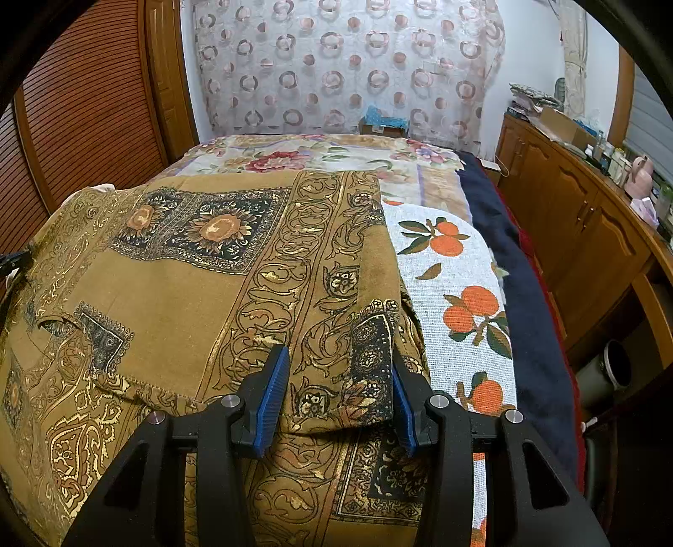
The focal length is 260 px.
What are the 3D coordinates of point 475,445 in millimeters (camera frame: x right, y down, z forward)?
(47, 51, 65)

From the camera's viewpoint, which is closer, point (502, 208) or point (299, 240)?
point (299, 240)

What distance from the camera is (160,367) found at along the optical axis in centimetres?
11.5

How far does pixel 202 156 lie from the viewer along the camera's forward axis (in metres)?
1.000

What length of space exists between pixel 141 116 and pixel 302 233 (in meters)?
1.302

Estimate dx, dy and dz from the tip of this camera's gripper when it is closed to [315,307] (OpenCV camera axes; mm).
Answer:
(-11, -27, 8)

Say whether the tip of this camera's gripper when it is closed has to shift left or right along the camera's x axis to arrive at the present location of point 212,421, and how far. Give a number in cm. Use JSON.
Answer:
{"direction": "left", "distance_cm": 3.9}

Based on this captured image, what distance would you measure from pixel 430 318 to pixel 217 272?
13.7cm

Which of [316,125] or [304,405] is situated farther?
[316,125]

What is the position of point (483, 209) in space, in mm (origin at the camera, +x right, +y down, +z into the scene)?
(481, -258, 719)

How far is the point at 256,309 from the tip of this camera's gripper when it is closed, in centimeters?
5.2

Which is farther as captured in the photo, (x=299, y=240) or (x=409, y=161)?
(x=409, y=161)

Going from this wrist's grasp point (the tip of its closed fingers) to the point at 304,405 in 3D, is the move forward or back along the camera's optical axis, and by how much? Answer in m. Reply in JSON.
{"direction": "back", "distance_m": 0.026}

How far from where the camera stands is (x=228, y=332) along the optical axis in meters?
0.131

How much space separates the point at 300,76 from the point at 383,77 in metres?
0.577

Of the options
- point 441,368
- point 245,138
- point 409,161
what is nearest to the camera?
point 441,368

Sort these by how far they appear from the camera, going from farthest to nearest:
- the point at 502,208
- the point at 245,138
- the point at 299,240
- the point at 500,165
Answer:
the point at 500,165, the point at 245,138, the point at 502,208, the point at 299,240

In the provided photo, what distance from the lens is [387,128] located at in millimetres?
1434

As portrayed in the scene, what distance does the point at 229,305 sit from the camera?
14.2 centimetres

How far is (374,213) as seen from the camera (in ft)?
0.570

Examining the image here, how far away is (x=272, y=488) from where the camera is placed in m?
0.082

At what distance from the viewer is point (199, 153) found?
1.023m

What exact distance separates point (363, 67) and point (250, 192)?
1805 mm

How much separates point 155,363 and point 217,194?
16.4 cm

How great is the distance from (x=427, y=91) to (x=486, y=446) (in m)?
1.972

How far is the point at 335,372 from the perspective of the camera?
4.37 inches

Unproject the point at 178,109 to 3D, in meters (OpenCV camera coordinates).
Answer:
(-0.926, -1.073, 1.079)
